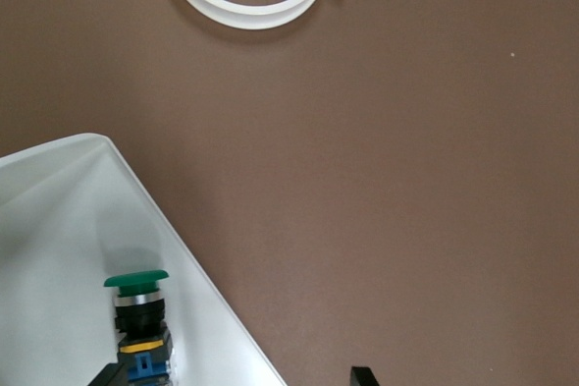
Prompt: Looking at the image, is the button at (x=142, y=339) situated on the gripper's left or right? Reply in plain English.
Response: To line up with the button at (x=142, y=339), the gripper must shift left.

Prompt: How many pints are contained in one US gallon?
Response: Eight pints

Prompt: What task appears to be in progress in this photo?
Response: Picking or placing a component in a bin

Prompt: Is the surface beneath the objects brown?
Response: Yes, the surface is brown.

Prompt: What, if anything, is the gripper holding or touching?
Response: The gripper does not appear to be holding anything, although one of its tips is close to the green-topped component.

